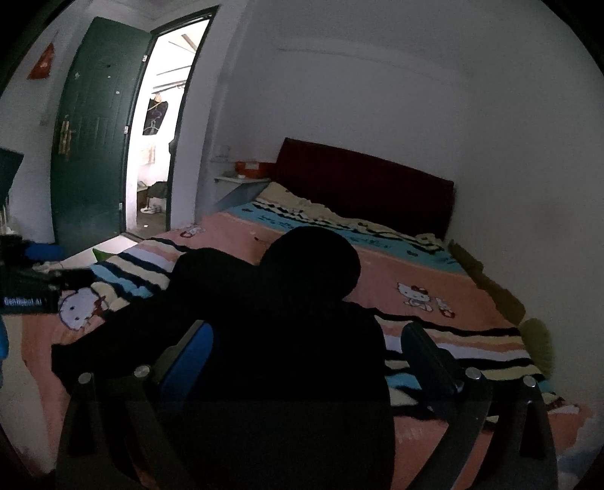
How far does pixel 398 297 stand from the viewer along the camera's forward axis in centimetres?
80.3

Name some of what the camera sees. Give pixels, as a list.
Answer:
- open green door [94,131]

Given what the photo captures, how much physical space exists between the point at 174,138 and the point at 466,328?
6.477 feet

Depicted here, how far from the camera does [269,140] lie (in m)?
1.863

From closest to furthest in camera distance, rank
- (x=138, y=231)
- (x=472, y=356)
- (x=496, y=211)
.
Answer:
(x=472, y=356) < (x=496, y=211) < (x=138, y=231)

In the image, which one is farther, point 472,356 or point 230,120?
point 230,120

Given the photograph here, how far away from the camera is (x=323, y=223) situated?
1.506m

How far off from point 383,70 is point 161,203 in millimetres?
2903

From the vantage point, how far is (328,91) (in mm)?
1618

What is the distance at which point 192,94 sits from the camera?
1.175 metres

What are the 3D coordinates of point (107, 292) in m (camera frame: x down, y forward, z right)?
(0.087, 0.410, -0.486)

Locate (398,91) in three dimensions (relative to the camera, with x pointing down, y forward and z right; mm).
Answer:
(-1393, 1479, 769)

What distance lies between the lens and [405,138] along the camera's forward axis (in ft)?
5.272

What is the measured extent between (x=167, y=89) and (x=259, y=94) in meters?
1.757

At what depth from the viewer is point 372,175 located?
1698 mm

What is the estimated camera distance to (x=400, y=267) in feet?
3.629

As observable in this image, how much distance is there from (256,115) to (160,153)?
1.623 meters

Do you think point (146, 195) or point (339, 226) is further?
point (146, 195)
